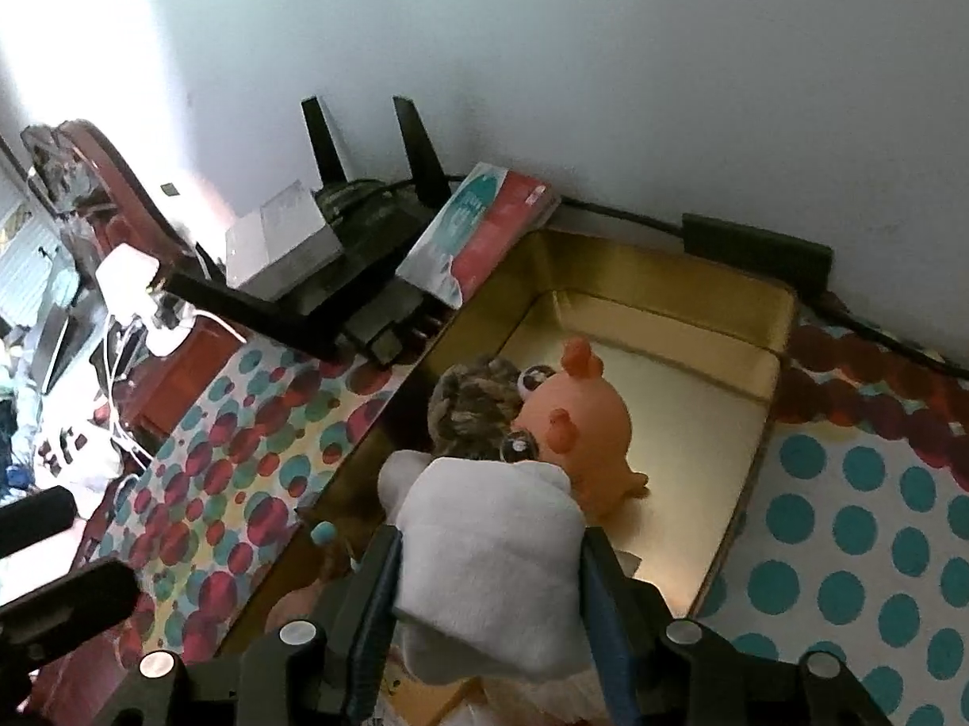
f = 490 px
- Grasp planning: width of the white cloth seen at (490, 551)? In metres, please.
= 0.040
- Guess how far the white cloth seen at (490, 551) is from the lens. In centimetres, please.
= 10.5
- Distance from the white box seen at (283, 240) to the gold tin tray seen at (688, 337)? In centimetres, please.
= 28.3
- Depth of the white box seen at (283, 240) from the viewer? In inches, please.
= 12.6
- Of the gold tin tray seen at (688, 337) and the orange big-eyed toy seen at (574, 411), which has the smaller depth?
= orange big-eyed toy
